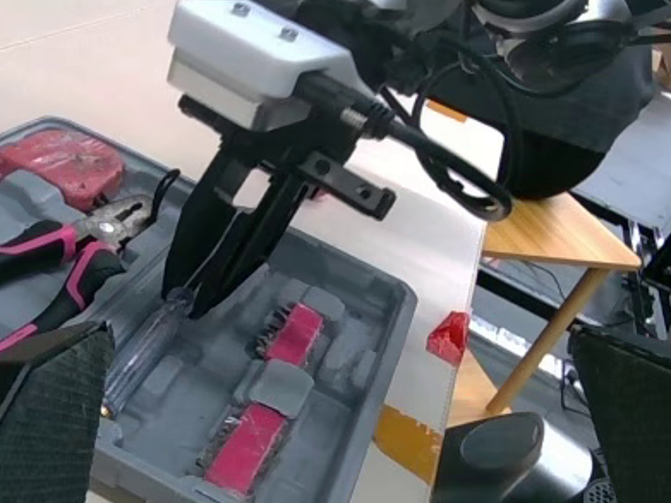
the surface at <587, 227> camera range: 115.9 cm
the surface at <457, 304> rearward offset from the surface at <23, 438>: 36.6 cm
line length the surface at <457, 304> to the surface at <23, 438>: 38.2 cm
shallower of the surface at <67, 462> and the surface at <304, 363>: the surface at <67, 462>
